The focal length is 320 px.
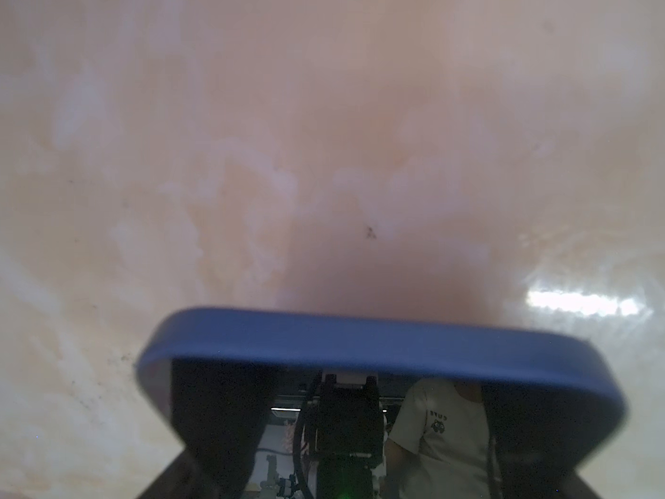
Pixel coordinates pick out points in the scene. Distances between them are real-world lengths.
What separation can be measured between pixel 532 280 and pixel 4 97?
12.8 centimetres

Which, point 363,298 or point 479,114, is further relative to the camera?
point 363,298

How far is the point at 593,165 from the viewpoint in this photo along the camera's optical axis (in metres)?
0.06

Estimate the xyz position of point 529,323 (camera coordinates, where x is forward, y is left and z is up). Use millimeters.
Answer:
(75, -49, -17)

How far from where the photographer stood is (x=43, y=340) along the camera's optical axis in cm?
12.1

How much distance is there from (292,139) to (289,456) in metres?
0.07

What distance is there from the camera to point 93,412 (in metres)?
0.14

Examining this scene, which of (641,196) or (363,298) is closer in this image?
(641,196)

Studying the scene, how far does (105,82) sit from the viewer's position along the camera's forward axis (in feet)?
0.24

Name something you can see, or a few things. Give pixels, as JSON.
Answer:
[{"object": "phone", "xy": [380, 347]}]

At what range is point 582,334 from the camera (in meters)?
0.07

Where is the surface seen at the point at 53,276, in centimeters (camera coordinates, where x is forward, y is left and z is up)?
(10.5, 8.2, -0.7)

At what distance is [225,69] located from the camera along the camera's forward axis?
0.214 ft

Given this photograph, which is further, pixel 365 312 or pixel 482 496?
pixel 365 312

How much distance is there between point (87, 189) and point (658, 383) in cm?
15.2

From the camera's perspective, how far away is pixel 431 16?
0.05 meters

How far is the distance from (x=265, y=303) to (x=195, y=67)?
55 mm

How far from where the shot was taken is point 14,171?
0.294 ft
